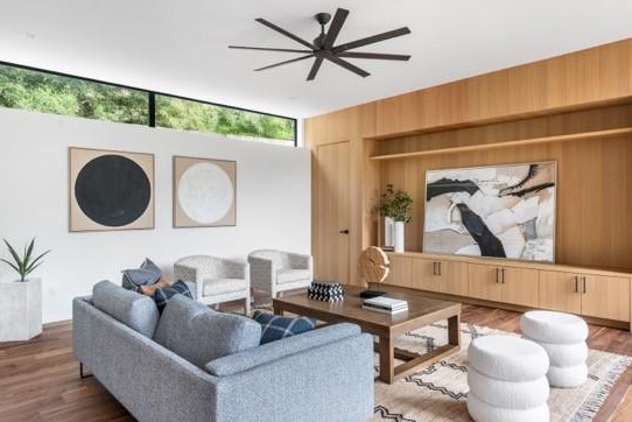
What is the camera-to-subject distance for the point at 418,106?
5691 millimetres

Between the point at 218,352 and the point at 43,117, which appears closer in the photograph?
the point at 218,352

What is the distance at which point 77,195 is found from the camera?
473cm

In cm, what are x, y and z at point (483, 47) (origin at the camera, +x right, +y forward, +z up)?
(171, 417, 167)

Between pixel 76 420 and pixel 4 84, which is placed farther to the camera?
pixel 4 84

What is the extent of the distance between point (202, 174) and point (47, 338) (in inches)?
103

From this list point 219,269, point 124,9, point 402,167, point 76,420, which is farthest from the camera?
point 402,167

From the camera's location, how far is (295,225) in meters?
6.96

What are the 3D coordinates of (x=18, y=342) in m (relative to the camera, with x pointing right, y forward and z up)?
(-2.77, 3.91, -1.22)

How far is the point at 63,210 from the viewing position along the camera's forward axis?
4.65 meters

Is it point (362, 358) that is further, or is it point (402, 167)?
point (402, 167)

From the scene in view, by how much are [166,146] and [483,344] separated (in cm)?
451

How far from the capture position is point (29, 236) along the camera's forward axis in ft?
14.5

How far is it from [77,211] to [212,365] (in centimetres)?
386

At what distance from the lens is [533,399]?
7.18ft

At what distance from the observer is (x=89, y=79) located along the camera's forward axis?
5.10 meters

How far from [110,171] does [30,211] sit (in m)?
0.90

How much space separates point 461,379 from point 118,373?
2.26m

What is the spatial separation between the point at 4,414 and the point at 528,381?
310 cm

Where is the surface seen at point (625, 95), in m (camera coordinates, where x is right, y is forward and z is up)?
(3.06, 3.99, 1.15)

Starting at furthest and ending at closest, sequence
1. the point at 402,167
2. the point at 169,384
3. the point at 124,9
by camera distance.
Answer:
the point at 402,167 > the point at 124,9 > the point at 169,384

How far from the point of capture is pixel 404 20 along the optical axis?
3573 millimetres

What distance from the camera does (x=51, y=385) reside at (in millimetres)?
2982
